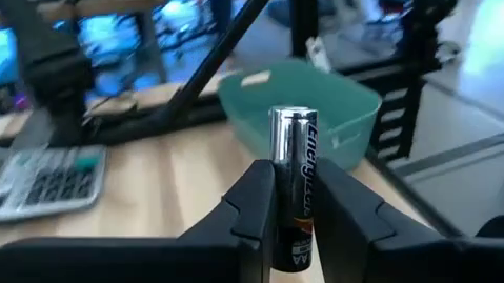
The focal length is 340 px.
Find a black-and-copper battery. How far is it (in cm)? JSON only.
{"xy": [294, 119], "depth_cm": 9.7}
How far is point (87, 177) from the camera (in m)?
0.421
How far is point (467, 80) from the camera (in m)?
2.232
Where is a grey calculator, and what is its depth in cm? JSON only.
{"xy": [32, 182], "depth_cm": 40.3}
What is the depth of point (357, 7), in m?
2.195
